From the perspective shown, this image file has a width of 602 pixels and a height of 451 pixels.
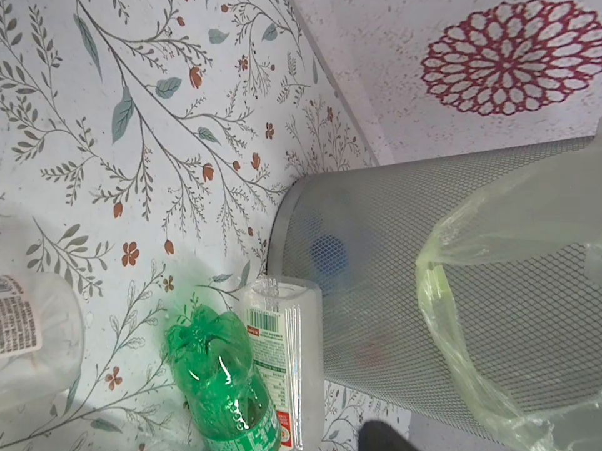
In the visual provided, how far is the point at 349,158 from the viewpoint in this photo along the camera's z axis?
2.017 feet

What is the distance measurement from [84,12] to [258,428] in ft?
0.966

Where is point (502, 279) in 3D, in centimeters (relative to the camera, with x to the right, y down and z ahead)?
(11.7, 3.1, 31.7)

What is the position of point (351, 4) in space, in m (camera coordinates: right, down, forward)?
(0.052, -0.246, 0.529)

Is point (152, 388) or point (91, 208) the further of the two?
point (152, 388)

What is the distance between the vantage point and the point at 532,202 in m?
0.316

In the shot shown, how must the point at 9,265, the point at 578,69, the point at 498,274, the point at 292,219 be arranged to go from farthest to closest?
the point at 578,69 → the point at 292,219 → the point at 498,274 → the point at 9,265

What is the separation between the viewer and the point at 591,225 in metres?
0.289

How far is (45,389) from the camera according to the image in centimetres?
17.1

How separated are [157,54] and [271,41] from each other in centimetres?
17.0

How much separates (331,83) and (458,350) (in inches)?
13.70

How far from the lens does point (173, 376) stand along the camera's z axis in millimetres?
296

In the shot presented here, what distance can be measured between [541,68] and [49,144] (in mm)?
562

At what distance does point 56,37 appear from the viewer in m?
0.220

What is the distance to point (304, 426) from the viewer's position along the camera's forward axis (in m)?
0.375

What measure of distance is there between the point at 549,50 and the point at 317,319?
0.399 metres

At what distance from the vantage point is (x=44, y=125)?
0.214 meters

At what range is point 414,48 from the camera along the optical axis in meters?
0.577

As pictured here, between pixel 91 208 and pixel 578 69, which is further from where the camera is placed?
pixel 578 69

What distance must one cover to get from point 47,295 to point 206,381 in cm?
14.3

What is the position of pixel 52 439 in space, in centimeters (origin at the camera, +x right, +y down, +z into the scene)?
(-14.6, 12.2, 22.5)

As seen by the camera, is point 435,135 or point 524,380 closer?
point 524,380

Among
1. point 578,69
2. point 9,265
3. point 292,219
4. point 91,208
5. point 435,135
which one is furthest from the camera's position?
point 435,135
